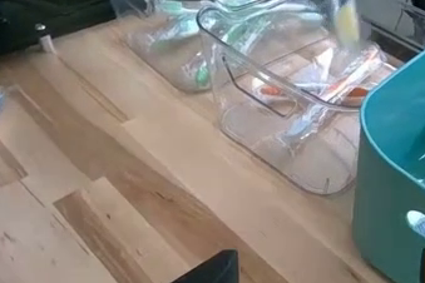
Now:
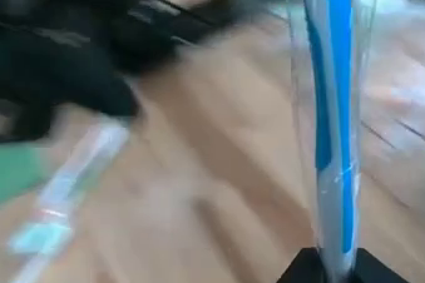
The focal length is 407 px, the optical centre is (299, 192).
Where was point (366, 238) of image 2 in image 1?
[265, 223]
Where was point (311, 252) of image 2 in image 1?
on the gripper
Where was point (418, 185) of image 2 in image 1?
[313, 169]
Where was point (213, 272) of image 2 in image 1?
[83, 276]
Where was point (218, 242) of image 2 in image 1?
[89, 241]
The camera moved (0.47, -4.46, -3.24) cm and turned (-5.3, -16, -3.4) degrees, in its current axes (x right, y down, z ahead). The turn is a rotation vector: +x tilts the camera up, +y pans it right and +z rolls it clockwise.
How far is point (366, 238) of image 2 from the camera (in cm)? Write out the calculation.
Same point in image 1: (265, 223)
Lens distortion: small
With the camera's turn undone = (265, 223) rotated by (5.3, 16, 3.4) degrees = (379, 187)
Disparity in y = 187 - 238 = -51 px
Pixels from centre = 187 - 192 = -5 px
Depth = (focal length * move down - pixels from centre * move ahead) / disparity = (407 * (-4.46) - (-5) * (-3.24)) / (-51) = (-1815.22 - 16.2) / (-51) = -1831.42 / (-51) = 35.9 cm
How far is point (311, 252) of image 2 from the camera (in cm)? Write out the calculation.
Same point in image 1: it moves with the camera, so can't triangulate
Estimated depth ~ 10.1 cm
